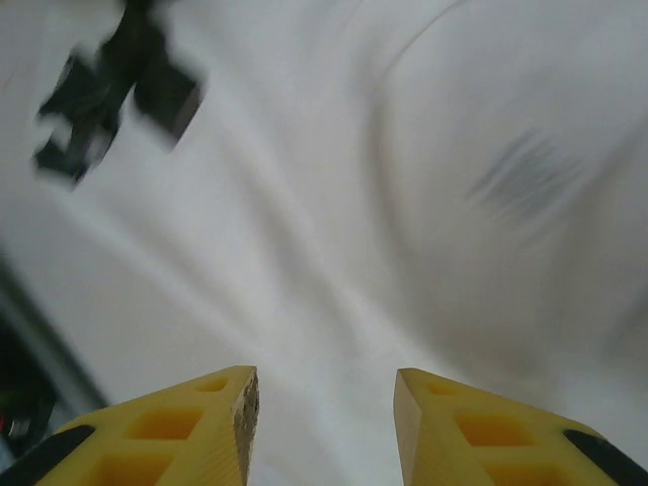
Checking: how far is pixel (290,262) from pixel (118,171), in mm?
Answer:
Straight line: 139 millimetres.
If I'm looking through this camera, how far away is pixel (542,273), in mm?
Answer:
The camera is 137 millimetres from pixel (542,273).
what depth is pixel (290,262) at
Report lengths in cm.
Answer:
The camera is 18.6 centimetres from pixel (290,262).
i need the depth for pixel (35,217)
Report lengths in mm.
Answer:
Its depth is about 295 millimetres.
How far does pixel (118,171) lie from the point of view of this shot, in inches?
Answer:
Around 9.7 inches.
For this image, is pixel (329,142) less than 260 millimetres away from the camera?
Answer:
Yes
